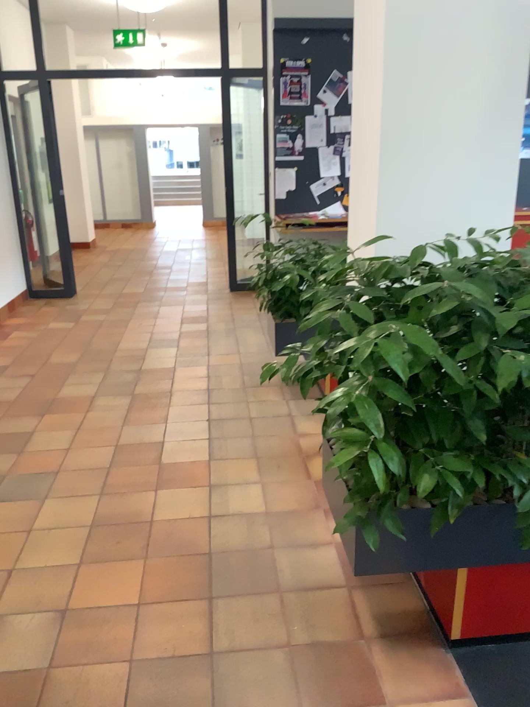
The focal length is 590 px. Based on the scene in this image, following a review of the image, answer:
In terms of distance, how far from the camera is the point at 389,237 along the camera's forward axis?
231 centimetres

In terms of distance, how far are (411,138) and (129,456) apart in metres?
2.05

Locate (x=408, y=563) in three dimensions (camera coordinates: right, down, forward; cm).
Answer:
(42, 64, 173)

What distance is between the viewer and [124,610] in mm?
2039

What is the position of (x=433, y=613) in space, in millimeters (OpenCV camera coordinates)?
(548, 864, 1907)

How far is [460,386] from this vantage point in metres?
1.50

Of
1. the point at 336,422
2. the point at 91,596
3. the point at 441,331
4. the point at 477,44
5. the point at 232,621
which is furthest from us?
the point at 477,44

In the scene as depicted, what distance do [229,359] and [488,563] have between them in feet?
9.57

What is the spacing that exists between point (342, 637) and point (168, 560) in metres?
0.74

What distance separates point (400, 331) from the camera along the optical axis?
142 cm

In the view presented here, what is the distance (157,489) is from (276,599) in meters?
0.92

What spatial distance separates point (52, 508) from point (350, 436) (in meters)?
1.74

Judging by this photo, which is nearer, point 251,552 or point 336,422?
point 336,422

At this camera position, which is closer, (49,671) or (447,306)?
(447,306)

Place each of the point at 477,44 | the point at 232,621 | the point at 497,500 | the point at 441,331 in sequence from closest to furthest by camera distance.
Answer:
the point at 441,331
the point at 497,500
the point at 232,621
the point at 477,44

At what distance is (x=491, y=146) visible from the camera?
2.39 metres

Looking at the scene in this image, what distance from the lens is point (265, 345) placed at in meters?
4.35

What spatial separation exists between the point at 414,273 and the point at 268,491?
142 centimetres

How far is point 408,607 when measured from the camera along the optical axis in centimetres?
202

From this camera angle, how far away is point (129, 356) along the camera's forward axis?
15.2ft

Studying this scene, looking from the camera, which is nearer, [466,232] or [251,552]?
[466,232]

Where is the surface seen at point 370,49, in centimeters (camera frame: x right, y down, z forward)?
(42, -117, 234)

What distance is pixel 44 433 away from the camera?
3.39 m
